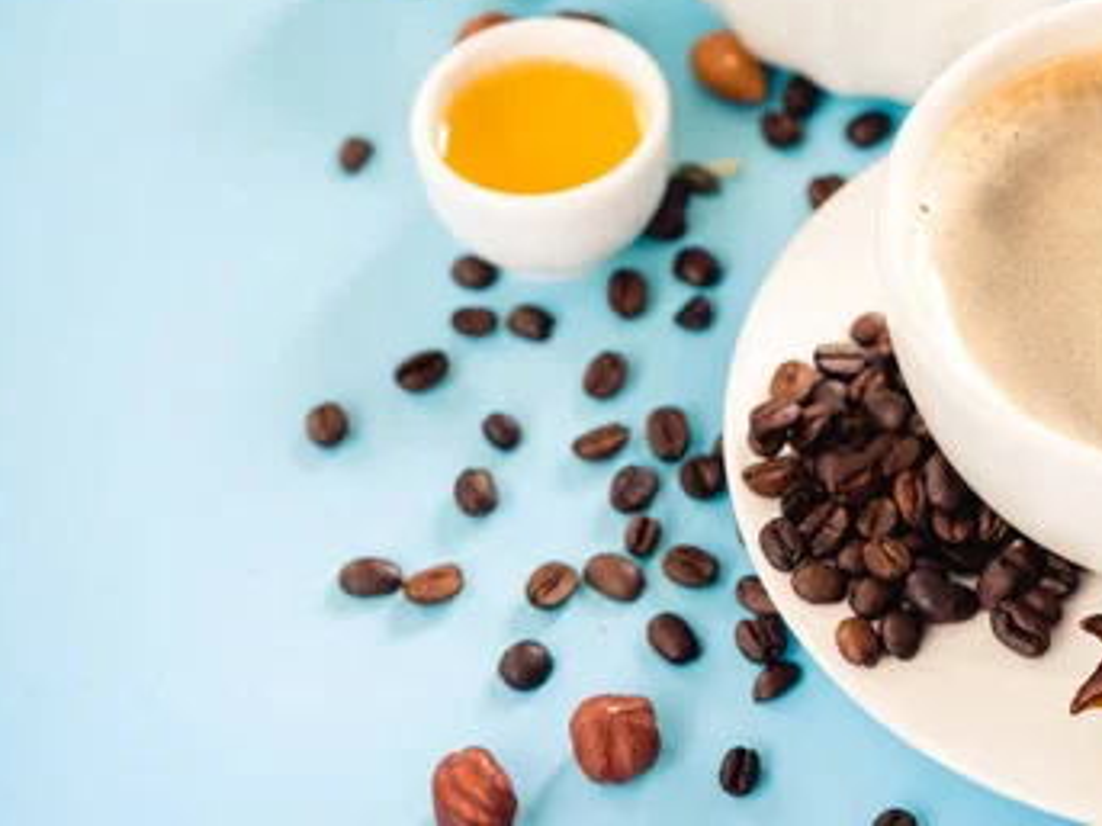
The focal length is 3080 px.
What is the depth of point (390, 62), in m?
0.579
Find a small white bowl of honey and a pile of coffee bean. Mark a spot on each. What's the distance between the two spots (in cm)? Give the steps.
Small white bowl of honey: pixel (544, 143), depth ~ 54.0 cm
Pile of coffee bean: pixel (885, 515), depth ~ 47.4 cm
Difference in the image plane ~ 8.2 cm
Depth difference = 54.0 - 47.4 = 6.6 cm
Distance = sqrt(difference in the image plane**2 + depth difference**2) = sqrt(8.2**2 + 6.6**2) = 10.5 cm
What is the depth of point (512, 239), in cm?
52.4
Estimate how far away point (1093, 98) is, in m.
0.473
